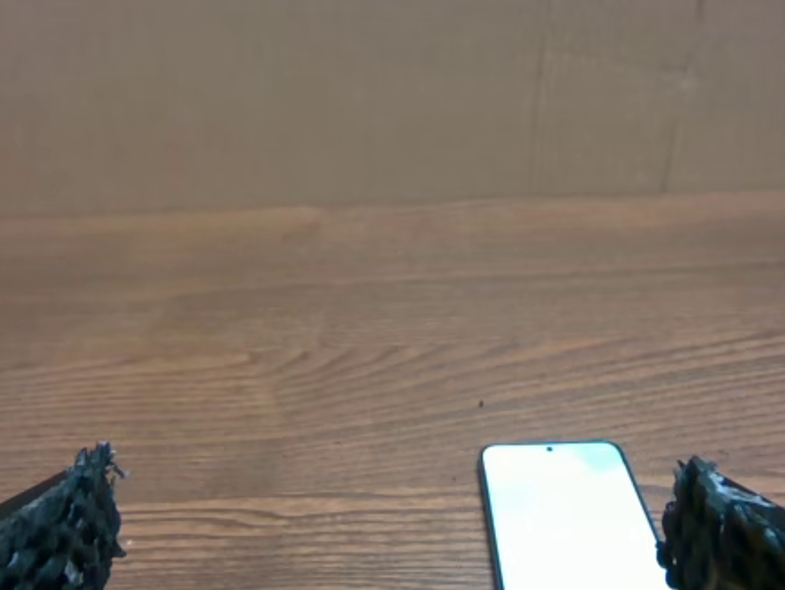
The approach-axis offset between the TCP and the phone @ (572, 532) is 121 millimetres.
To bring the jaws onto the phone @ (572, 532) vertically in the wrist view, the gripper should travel 147 millimetres down.
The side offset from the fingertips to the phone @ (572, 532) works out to 80 millimetres right.
